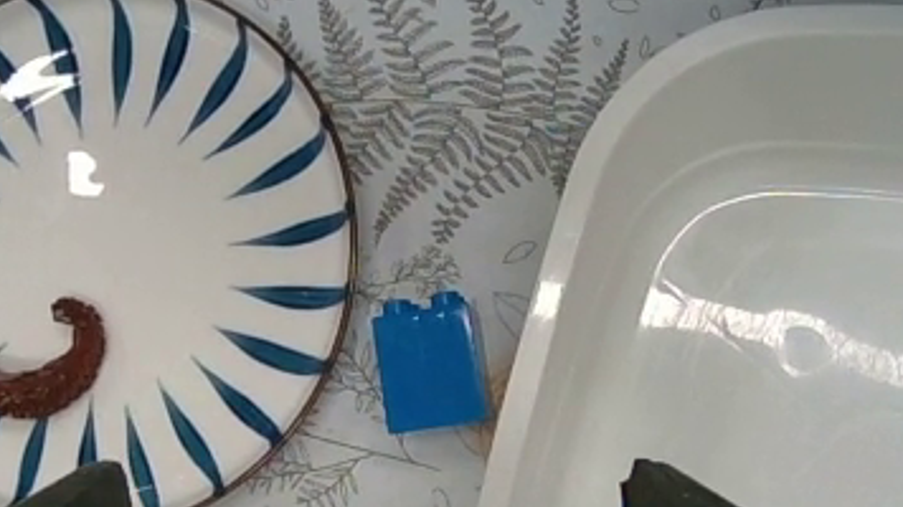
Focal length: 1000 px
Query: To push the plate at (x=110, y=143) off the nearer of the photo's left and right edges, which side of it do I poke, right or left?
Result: Right
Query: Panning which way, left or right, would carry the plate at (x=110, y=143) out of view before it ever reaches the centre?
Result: Right
